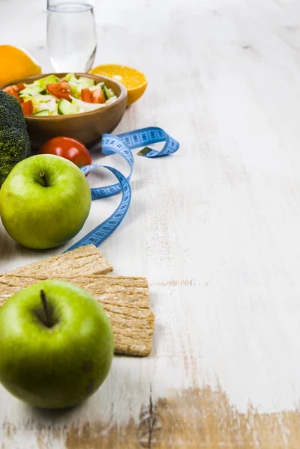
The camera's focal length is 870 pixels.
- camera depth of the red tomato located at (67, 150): 84.1 centimetres
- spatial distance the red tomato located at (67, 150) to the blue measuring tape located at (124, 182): 6.3 centimetres
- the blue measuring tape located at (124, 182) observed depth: 83.1 centimetres
